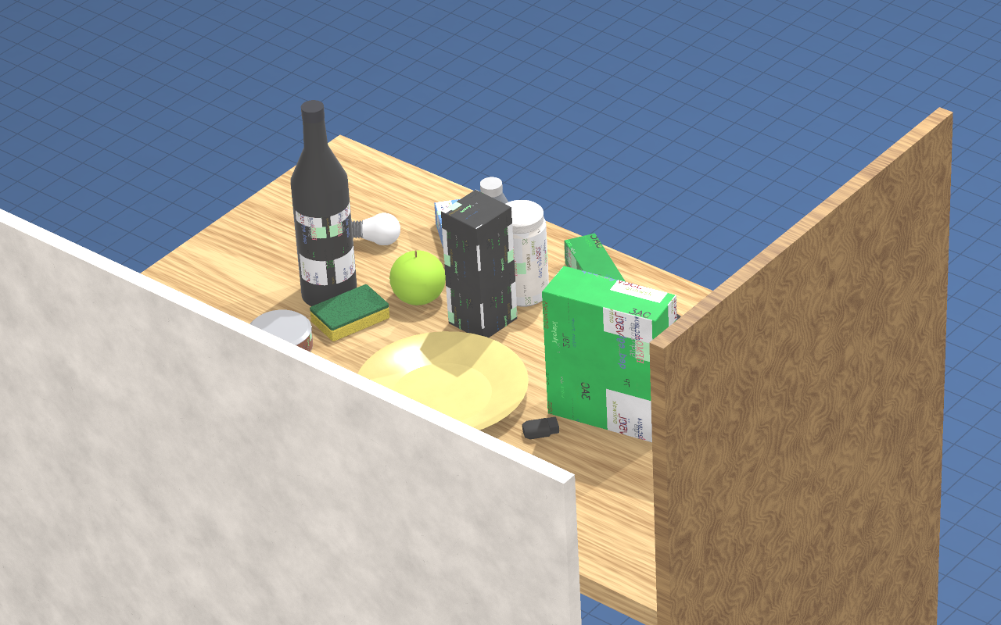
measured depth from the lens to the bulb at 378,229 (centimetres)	499
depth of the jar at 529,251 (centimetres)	483
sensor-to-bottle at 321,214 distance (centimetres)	482
